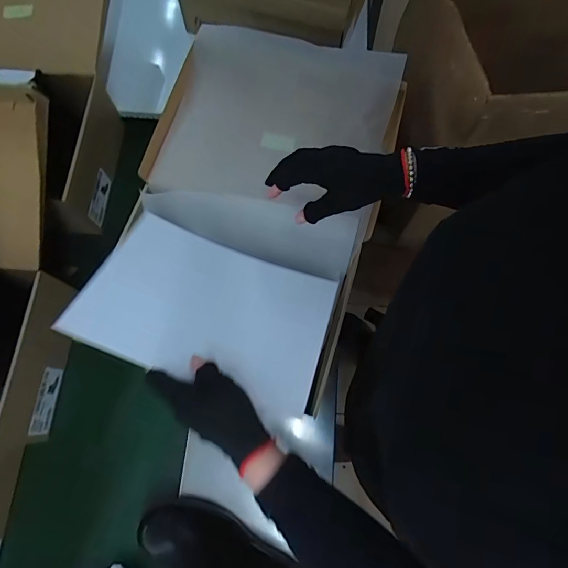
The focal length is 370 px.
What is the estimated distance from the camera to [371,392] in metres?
0.50

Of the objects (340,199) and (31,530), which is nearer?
(340,199)

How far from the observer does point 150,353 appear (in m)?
0.52

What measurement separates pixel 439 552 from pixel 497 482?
105 mm

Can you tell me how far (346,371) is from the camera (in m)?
0.51

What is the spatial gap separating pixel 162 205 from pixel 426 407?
0.46 m

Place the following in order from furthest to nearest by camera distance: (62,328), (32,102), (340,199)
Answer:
(32,102) → (62,328) → (340,199)

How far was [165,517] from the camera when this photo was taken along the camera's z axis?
521 mm

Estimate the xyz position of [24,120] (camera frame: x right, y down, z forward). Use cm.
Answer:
(-38.1, -24.0, 55.1)

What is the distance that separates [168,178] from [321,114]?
25.2 centimetres

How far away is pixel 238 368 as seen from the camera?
526 millimetres

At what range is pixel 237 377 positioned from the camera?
524mm

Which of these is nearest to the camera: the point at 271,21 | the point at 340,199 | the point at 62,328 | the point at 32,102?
the point at 340,199

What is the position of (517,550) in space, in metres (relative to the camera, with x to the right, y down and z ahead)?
(0.255, 0.292, 0.410)

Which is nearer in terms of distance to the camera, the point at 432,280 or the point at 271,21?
the point at 432,280

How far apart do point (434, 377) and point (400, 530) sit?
184 mm

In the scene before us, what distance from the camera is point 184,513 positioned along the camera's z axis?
0.53 metres

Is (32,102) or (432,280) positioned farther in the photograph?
(32,102)

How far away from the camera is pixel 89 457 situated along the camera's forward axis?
601 millimetres

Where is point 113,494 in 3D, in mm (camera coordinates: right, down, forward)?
(-267, 330, 587)

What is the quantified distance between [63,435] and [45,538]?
0.14 m

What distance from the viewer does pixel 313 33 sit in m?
0.73

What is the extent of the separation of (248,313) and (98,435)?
0.33 metres
